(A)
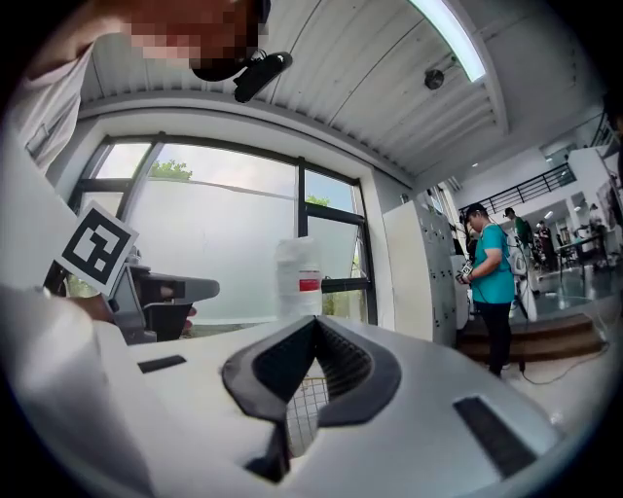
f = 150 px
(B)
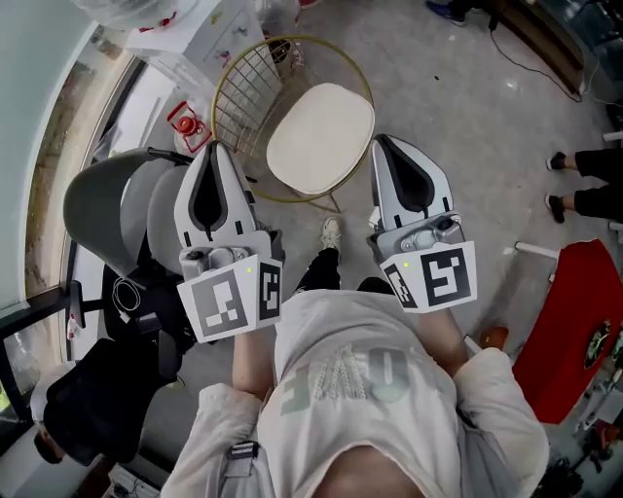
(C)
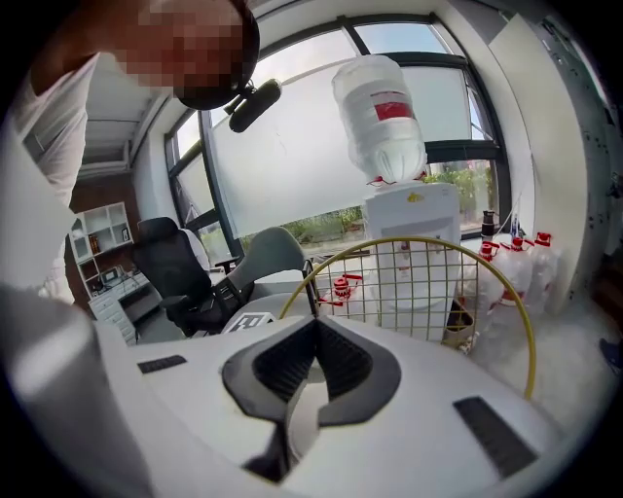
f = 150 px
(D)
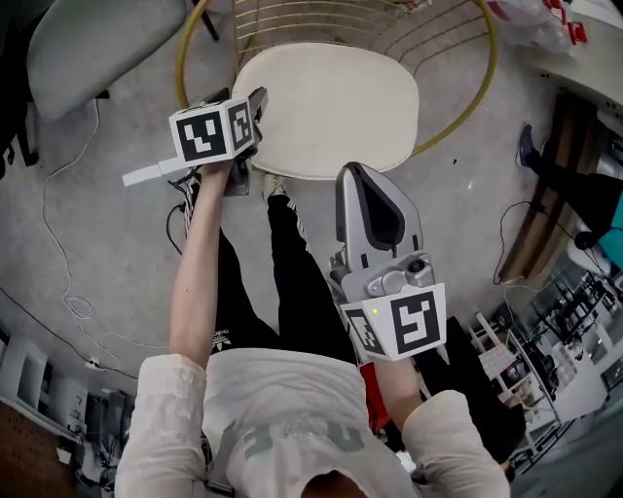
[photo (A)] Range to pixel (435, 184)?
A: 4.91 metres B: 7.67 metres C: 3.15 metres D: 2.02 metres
D
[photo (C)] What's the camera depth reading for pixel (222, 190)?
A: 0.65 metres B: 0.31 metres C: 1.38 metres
C
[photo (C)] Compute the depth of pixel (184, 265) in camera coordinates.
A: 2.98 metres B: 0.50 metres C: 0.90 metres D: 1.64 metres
C
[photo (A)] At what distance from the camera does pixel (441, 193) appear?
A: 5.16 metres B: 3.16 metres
A
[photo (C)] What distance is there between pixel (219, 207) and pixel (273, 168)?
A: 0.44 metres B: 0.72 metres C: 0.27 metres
B
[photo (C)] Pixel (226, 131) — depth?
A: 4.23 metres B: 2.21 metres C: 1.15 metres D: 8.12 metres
C
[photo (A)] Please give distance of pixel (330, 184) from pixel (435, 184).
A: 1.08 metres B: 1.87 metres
B
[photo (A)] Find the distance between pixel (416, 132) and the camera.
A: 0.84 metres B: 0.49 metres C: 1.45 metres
C
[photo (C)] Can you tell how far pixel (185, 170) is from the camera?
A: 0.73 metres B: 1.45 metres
B
